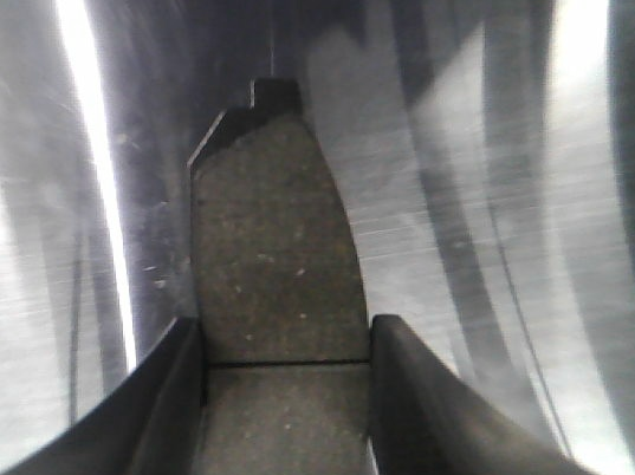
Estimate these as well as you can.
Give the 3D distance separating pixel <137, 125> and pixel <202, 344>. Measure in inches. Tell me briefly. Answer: About 4 inches.
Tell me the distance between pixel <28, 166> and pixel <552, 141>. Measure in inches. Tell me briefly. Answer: Roughly 6 inches.
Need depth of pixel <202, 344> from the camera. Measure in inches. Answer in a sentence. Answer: Its depth is about 4 inches.
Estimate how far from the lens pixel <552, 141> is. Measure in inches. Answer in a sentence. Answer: It's 7 inches away.
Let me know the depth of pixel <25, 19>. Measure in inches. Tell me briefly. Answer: About 7 inches from the camera.
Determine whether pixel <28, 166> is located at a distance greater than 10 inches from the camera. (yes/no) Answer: No.
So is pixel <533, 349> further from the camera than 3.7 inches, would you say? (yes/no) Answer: Yes.
